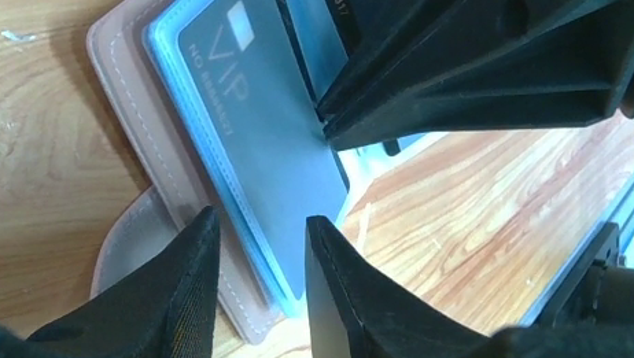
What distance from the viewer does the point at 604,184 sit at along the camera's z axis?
1.755ft

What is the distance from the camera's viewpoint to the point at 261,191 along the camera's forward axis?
0.16m

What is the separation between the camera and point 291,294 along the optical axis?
0.557 feet

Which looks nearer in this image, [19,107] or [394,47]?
[19,107]

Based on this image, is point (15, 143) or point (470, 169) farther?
point (470, 169)

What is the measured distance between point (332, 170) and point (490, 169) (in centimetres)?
15.5

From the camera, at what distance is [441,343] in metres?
0.07

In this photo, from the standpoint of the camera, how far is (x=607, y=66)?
14.7 centimetres

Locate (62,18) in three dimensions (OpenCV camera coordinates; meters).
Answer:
(-0.054, -0.034, 0.121)

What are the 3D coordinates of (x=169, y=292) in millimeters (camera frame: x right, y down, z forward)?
(-23, 18, 92)

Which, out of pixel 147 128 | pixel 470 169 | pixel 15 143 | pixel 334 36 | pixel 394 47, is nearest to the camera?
pixel 15 143

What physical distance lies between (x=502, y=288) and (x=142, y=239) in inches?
10.18

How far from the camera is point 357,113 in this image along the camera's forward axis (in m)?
0.17

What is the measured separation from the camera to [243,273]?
0.17m

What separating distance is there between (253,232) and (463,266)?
172 mm

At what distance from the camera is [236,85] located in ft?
0.49

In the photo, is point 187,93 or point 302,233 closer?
point 187,93

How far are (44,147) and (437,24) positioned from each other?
93 millimetres

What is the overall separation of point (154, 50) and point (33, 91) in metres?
0.03

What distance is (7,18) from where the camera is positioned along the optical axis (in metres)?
0.11

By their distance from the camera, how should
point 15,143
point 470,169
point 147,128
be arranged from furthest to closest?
1. point 470,169
2. point 147,128
3. point 15,143

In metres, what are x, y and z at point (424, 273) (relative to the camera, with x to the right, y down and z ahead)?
(0.047, 0.041, 0.268)
